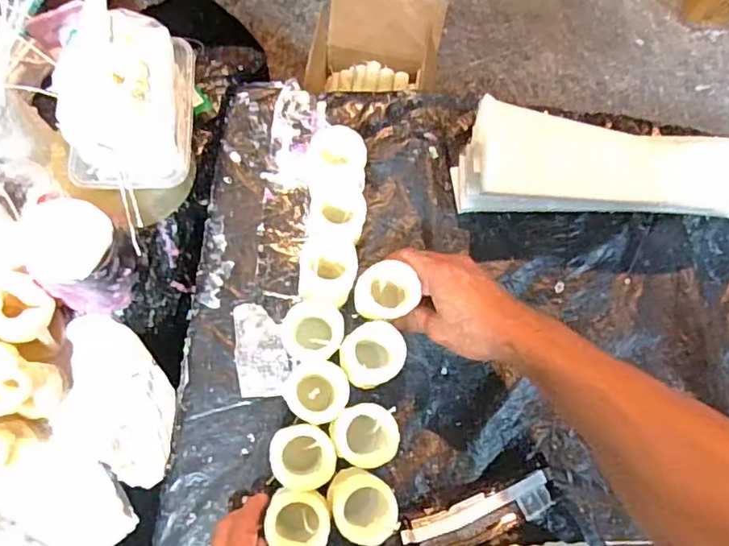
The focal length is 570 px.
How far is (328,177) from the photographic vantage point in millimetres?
551

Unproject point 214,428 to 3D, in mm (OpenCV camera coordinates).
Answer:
(-154, 159, 577)

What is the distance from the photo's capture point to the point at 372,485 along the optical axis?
47.0 cm

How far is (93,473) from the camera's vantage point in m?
0.554

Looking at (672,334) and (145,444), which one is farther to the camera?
(672,334)

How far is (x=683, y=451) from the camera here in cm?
35.1

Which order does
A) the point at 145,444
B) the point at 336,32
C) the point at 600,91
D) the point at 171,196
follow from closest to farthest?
the point at 145,444
the point at 171,196
the point at 336,32
the point at 600,91

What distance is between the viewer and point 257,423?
582 millimetres

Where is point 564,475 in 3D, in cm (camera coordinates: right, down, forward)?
(20.4, 20.6, 58.2)

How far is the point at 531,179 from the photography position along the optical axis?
0.587 meters

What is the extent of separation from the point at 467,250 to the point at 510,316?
18.1cm

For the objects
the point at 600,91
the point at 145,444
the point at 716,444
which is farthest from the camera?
the point at 600,91

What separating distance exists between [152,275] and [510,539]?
45.9cm

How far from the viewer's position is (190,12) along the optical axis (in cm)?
116.2

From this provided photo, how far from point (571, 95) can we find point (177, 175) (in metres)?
1.382

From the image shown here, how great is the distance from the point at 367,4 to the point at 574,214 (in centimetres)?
86.4

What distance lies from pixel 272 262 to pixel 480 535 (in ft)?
1.137

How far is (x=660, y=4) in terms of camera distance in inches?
69.35

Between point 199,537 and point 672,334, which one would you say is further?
point 672,334

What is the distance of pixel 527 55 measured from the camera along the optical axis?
5.422ft

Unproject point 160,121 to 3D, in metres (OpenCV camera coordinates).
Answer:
(-0.194, -0.145, 0.537)

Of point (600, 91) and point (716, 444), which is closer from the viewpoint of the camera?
point (716, 444)

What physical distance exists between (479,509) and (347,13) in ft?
3.702
